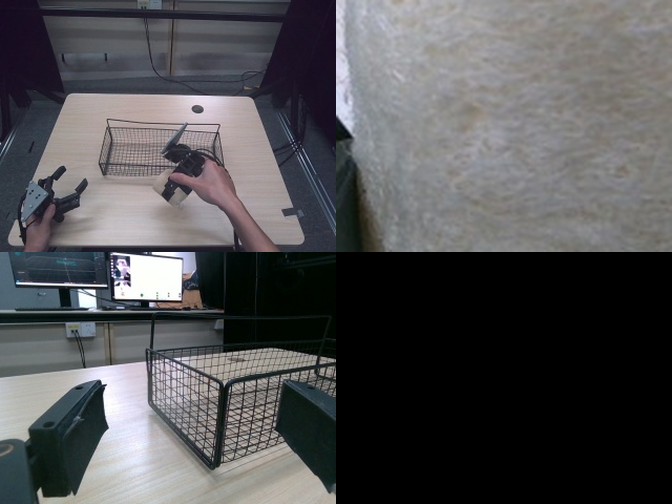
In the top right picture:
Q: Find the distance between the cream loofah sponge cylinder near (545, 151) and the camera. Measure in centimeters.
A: I'd say 6.6 cm.
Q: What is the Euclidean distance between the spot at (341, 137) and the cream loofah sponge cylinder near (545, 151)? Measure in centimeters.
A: Roughly 28.3 cm.
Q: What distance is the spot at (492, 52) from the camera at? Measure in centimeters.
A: The camera is 6.2 cm from the spot at (492, 52).
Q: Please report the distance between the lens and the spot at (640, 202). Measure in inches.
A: The spot at (640, 202) sits about 2.7 in away.
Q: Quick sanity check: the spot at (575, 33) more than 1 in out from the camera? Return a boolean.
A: true
